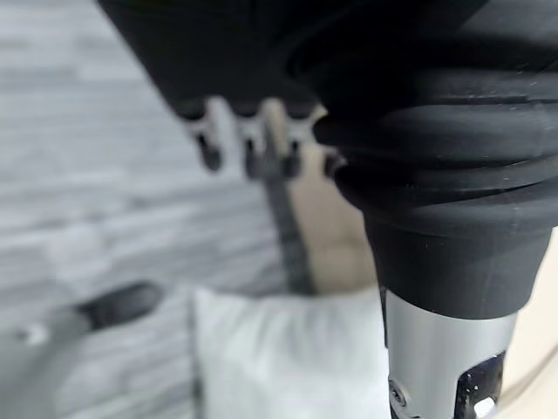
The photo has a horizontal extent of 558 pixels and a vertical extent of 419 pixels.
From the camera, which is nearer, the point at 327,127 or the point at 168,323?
the point at 327,127

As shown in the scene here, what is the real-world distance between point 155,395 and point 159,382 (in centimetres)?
2.3

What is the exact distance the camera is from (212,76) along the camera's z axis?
80 mm

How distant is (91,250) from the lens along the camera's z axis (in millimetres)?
516

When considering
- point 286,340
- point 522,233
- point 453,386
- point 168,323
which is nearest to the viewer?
point 522,233

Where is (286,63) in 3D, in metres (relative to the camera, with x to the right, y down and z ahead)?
(0.000, -0.043, 0.074)

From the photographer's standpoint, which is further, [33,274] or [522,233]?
[33,274]

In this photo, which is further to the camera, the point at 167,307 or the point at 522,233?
the point at 167,307

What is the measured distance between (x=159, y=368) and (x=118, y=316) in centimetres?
12.8

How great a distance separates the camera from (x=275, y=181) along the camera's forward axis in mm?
688

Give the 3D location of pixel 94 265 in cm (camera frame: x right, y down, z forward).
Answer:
(-35.7, 7.6, 51.4)

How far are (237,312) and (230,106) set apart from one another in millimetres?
486

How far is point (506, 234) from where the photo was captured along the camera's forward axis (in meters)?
0.065

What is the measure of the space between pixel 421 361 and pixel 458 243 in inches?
1.83

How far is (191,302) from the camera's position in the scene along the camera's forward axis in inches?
22.33

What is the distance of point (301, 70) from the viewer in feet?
0.236

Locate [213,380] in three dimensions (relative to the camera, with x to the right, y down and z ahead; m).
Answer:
(-0.142, 0.306, 0.541)

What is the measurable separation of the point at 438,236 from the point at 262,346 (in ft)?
1.535

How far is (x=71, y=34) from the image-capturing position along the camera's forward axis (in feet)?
1.796

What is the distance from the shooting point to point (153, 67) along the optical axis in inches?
2.97

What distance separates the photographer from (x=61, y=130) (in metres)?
0.524

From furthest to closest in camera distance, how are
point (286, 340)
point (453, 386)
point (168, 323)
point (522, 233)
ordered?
point (168, 323), point (286, 340), point (453, 386), point (522, 233)

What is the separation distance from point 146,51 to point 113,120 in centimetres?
60.8
